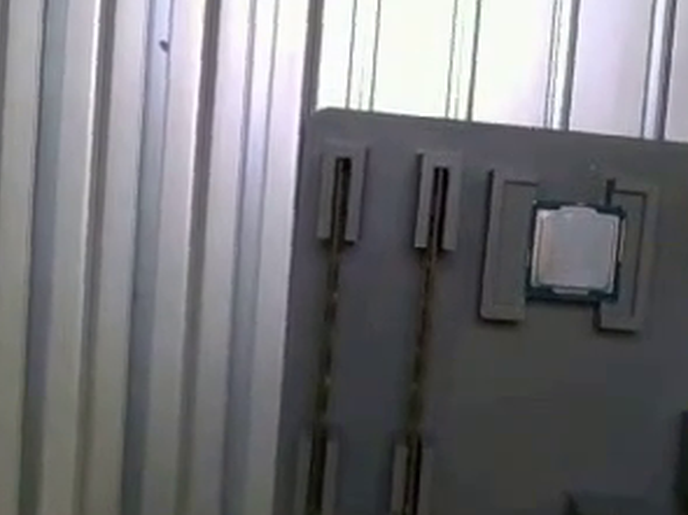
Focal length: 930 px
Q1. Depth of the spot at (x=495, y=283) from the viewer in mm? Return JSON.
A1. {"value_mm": 350}

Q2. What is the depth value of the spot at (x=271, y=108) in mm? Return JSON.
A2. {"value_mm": 363}

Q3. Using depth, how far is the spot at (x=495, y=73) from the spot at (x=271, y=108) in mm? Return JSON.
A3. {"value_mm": 89}

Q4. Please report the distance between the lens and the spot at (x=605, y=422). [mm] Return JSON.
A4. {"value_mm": 360}

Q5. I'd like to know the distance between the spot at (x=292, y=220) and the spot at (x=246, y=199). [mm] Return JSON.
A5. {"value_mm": 20}

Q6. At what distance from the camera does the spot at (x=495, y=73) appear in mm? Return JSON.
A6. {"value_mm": 359}

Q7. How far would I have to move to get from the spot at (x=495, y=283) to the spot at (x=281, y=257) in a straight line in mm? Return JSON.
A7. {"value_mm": 85}

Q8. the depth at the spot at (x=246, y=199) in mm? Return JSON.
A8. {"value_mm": 366}

